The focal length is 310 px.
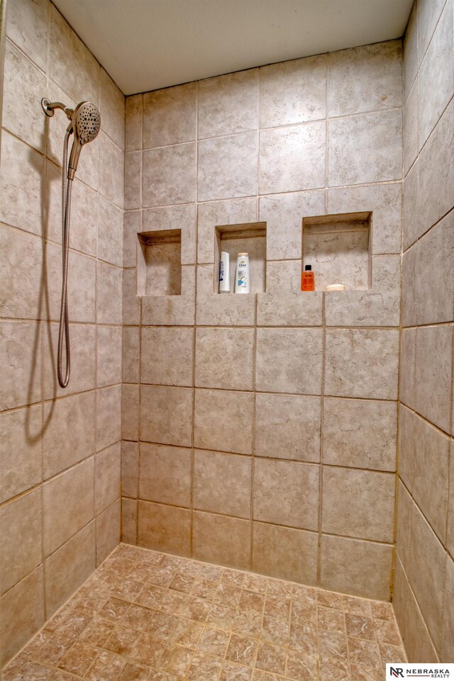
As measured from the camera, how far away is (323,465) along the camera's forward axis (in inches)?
46.1

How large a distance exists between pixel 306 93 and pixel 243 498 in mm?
1622

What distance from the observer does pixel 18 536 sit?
0.91 metres

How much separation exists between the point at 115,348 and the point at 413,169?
130 cm

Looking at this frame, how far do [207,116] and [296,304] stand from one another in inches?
34.7

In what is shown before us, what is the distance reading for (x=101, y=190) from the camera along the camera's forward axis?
1254 mm

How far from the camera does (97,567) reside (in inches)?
49.9

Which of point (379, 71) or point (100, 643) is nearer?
point (100, 643)

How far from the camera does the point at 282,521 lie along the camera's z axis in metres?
1.21

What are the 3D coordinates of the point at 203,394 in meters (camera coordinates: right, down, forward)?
(-0.10, 0.23, 1.30)

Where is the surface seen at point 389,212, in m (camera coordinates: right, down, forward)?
(0.59, -0.47, 1.11)

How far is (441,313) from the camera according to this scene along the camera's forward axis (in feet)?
2.53

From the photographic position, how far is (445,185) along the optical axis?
2.53 feet

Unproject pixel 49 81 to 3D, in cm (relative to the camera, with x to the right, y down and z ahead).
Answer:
(-58, -85, 100)

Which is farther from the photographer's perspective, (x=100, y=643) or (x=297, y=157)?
(x=297, y=157)

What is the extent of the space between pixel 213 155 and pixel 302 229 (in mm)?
494

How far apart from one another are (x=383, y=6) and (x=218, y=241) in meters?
0.92

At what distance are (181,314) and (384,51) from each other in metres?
1.24

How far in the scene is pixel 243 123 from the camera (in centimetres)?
125

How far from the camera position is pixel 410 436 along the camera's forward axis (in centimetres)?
98

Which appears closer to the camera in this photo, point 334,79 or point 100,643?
point 100,643
